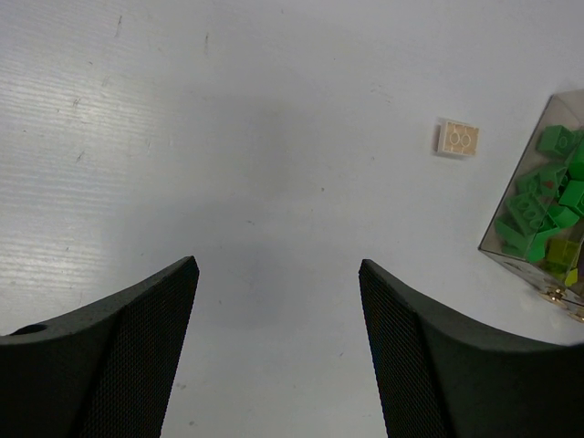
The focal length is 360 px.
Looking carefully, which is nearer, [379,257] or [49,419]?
[49,419]

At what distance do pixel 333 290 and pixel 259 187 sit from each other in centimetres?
13.1

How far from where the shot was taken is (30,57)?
245 millimetres

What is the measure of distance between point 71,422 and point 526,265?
441 mm

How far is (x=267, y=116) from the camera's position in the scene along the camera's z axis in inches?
12.29

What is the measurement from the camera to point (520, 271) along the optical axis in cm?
43.1

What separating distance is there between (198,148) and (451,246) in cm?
30.2

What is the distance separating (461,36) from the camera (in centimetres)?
37.7

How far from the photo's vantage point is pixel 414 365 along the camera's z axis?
84 mm

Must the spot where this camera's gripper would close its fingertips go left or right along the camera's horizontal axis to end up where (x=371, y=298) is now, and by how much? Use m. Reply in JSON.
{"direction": "right", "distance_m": 0.035}

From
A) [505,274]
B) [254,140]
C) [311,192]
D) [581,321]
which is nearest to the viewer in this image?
[254,140]

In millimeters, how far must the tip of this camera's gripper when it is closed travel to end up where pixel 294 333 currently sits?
224

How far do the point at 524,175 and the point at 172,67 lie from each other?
40.5 cm

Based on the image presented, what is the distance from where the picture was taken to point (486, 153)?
414 mm

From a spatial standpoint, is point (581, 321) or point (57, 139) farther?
point (581, 321)

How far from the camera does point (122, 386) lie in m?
0.087

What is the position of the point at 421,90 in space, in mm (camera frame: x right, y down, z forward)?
(135, -135, 368)

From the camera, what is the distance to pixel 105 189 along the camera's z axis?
0.274m

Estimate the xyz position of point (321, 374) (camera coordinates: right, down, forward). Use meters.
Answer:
(0.032, 0.160, 0.372)

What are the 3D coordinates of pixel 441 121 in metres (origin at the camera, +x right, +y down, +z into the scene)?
(0.162, -0.107, 0.383)

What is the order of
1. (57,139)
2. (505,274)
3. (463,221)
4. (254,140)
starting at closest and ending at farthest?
(57,139) → (254,140) → (463,221) → (505,274)

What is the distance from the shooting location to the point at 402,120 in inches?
14.34

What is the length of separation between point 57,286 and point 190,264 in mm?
191

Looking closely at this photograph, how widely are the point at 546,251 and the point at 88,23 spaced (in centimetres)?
54.8

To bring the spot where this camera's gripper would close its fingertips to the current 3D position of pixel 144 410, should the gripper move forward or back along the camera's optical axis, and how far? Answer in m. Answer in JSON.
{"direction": "back", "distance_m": 0.050}

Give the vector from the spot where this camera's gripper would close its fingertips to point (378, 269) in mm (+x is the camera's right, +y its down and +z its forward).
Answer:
(38, 0, -20)
